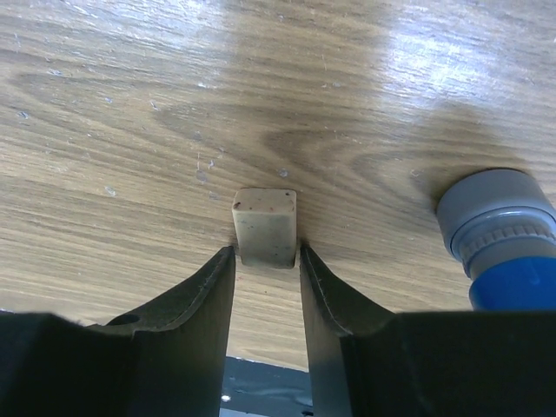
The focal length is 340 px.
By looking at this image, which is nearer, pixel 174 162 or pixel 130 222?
pixel 174 162

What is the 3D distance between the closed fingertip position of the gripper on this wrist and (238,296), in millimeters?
46

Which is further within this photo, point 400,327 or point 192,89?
point 192,89

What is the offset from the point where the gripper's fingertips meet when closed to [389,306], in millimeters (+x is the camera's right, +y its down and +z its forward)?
(62, 29, 25)

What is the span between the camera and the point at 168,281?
7.07 inches

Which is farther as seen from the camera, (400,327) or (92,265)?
(92,265)

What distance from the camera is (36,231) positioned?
16.1 cm

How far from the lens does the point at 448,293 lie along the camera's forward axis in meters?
0.16

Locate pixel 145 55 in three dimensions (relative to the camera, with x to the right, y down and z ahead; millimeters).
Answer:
(-38, -44, 95)

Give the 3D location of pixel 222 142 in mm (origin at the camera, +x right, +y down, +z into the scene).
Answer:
(-19, -23, 113)

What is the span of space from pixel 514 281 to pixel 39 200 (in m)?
0.17

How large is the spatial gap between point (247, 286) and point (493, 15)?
144mm

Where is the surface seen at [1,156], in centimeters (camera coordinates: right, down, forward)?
(-10.7, -2.0, 12.9)

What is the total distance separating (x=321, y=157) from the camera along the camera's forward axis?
0.11 m

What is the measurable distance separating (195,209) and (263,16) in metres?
0.08

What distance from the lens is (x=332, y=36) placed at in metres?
0.09

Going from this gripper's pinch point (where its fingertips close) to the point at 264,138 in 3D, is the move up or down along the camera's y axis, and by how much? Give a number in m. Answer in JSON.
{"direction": "up", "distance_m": 0.043}

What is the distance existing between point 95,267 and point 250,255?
0.309ft

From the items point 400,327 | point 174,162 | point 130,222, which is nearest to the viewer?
point 400,327

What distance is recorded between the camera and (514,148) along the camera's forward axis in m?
0.10

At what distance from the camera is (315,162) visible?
0.12m

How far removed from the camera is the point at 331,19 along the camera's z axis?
0.08 m

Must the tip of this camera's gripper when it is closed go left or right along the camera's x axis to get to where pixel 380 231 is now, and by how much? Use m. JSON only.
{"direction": "right", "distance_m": 0.046}

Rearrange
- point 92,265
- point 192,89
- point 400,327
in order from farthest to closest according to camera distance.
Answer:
point 92,265 → point 192,89 → point 400,327

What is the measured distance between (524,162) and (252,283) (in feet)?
0.41

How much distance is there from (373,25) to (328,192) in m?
0.06

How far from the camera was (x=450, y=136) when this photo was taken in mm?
103
